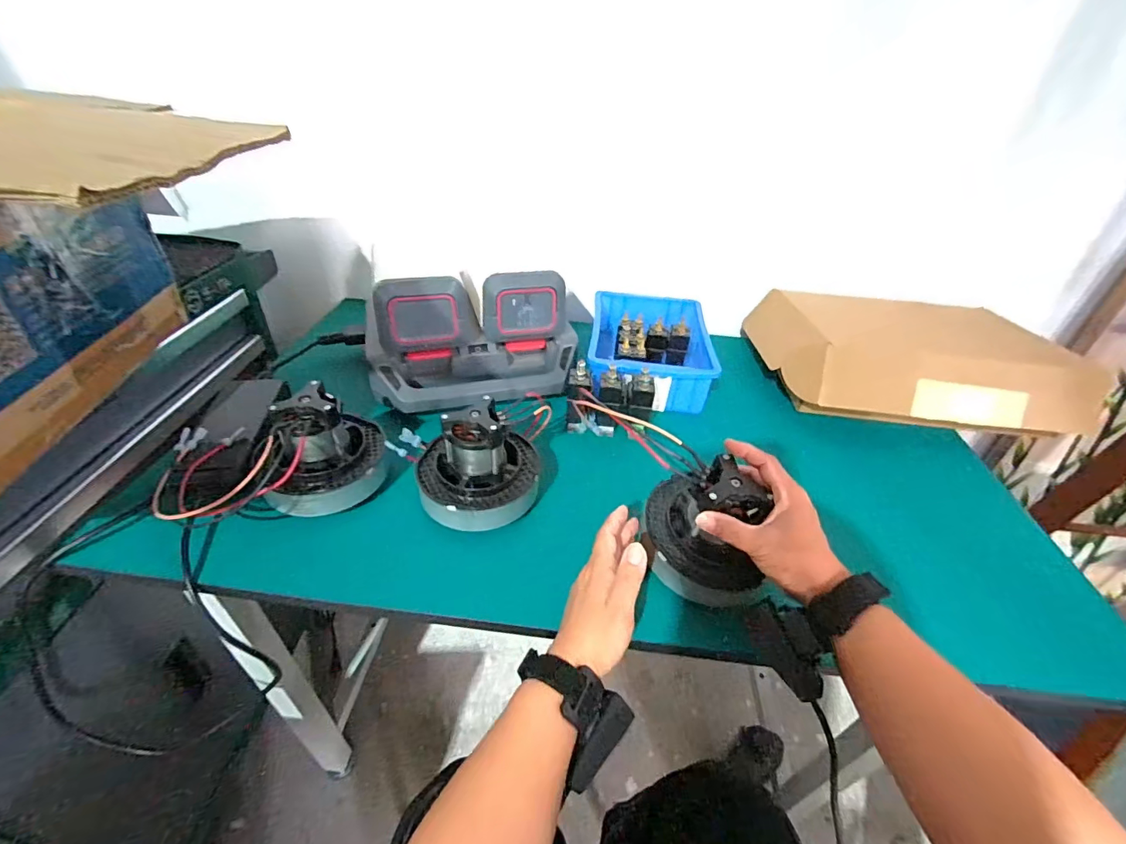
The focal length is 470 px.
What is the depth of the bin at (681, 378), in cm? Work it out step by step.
Endpoints: (586, 356), (717, 357)
Real size ≈ 20.4 cm
Size in the image = √((717 - 586)² + (357 - 356)²) = 131 px
Distance = focal length · real size / size in the image = 470 · 20.4 / 131 = 73.2 cm
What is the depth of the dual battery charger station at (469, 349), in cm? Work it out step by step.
Endpoints: (364, 350), (578, 338)
Real size ≈ 28.0 cm
Size in the image = √((578 - 364)² + (350 - 338)²) = 214 px
Distance = focal length · real size / size in the image = 470 · 28.0 / 214 = 61.5 cm
